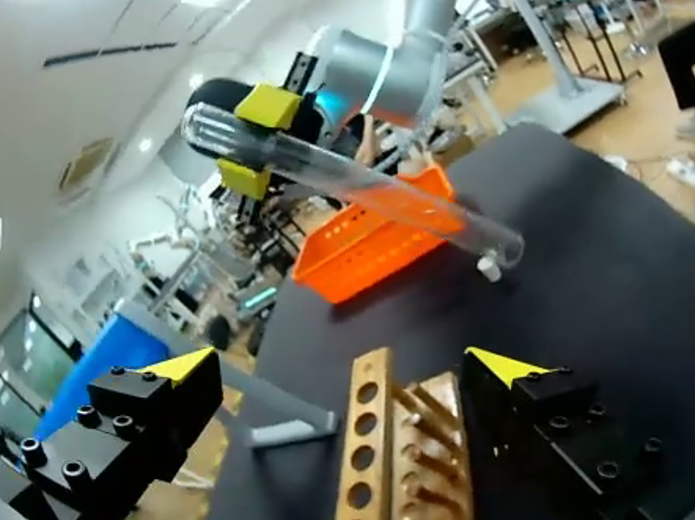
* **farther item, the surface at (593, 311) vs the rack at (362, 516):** The surface at (593, 311)
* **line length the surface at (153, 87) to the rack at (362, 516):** 4.39 m
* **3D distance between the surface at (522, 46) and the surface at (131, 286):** 6.87 m
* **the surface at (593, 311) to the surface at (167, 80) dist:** 4.46 m
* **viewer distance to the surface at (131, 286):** 4.21 m
